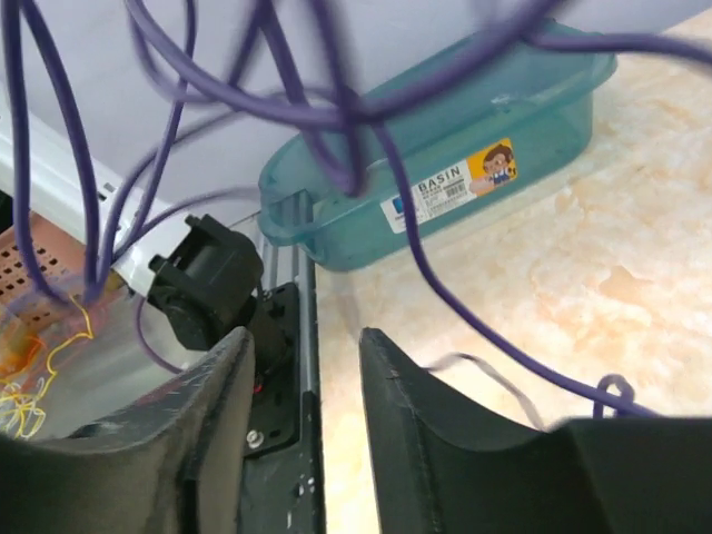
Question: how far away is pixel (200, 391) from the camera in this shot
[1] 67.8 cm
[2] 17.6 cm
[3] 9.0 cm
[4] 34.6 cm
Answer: [3]

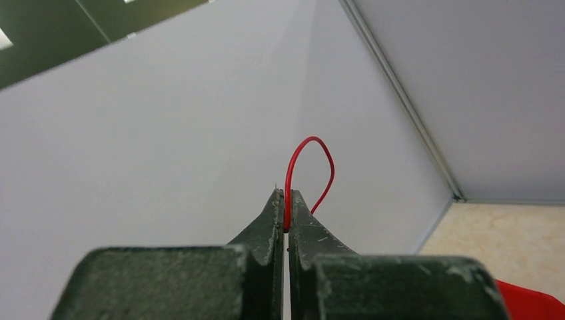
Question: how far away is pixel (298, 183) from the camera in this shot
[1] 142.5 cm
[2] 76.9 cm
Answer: [2]

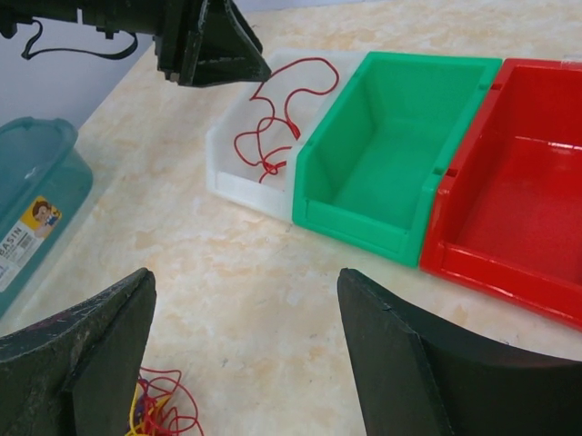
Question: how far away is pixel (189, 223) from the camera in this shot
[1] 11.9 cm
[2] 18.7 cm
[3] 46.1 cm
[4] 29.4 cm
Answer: [3]

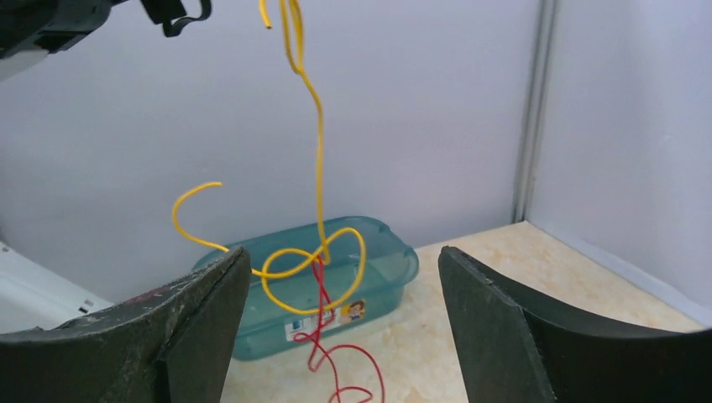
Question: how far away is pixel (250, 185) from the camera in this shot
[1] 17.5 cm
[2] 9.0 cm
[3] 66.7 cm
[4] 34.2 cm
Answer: [3]

